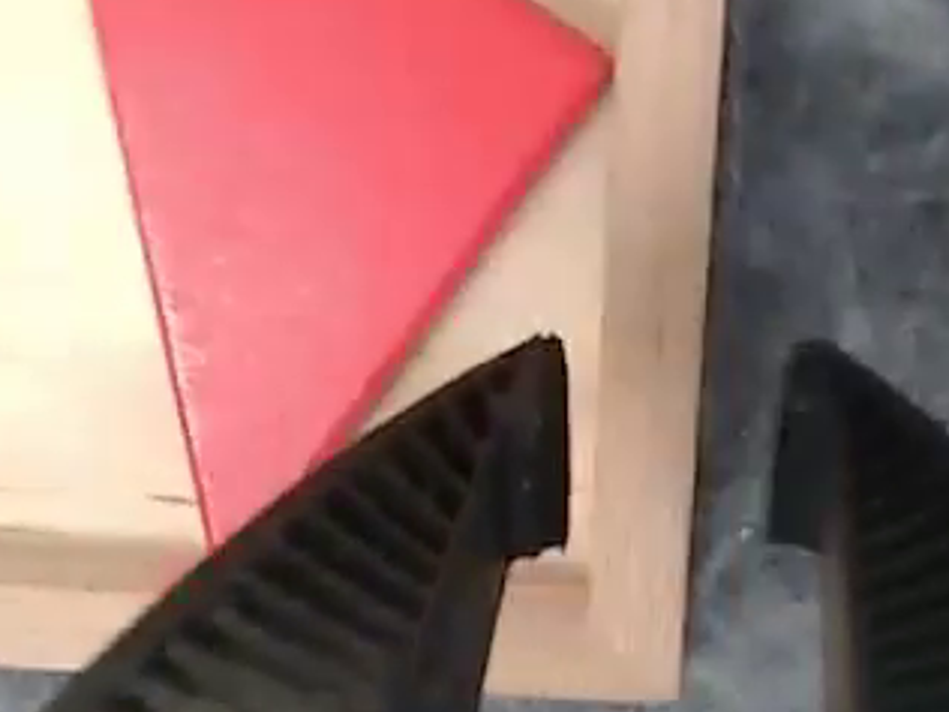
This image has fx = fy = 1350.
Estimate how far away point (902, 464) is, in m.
0.110
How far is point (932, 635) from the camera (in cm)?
9.0
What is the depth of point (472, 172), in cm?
14.2
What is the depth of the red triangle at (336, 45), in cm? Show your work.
Real span: about 4.4 cm
Endpoints: (113, 95), (529, 3)
Span in the image = sqrt((529 - 113)^2 + (95 - 3)^2) = 426 px
Distance from the camera = focal length * real span / span in the image = 1350 * 4.4 / 426 = 13.9 cm
